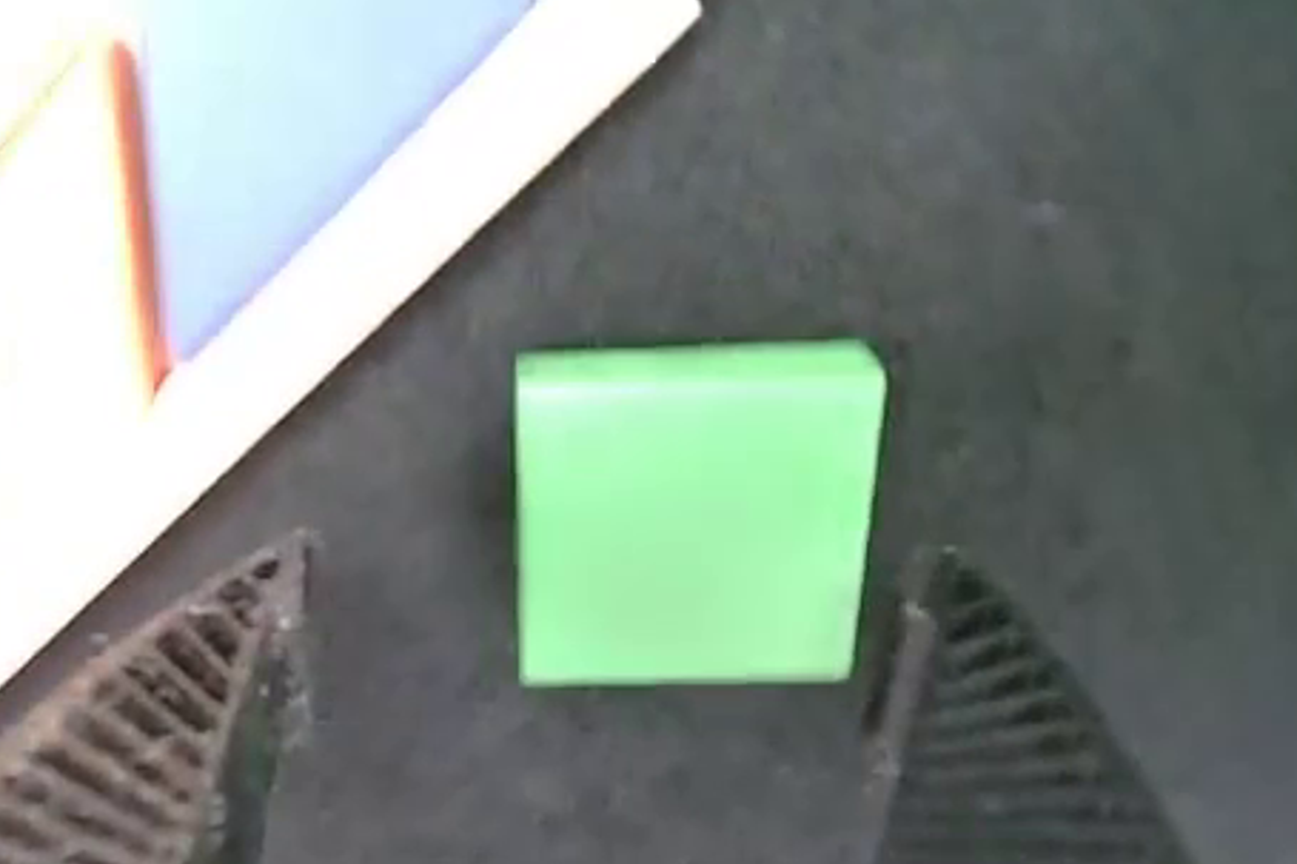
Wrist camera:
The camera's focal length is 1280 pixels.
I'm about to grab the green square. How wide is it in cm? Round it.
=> 3 cm
